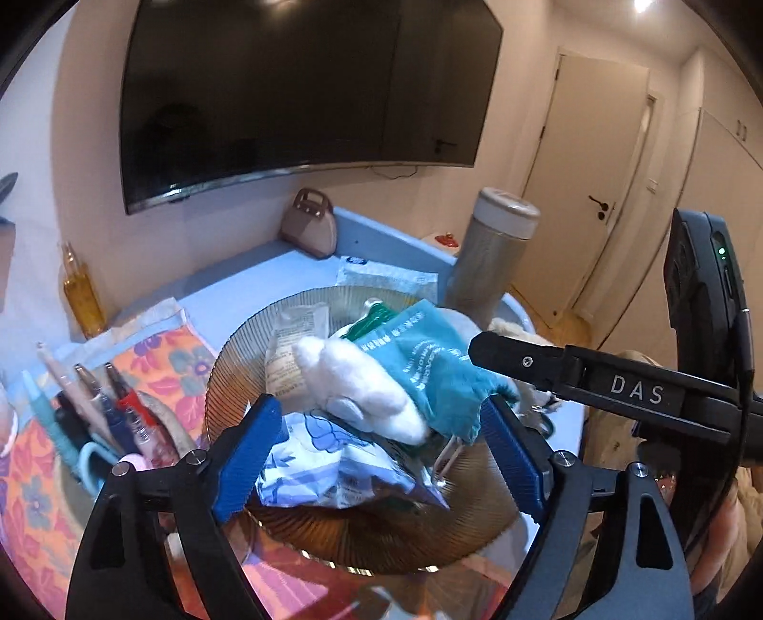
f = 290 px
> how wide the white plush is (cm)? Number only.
3.8
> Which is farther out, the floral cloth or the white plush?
floral cloth
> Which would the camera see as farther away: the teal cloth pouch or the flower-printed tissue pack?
teal cloth pouch
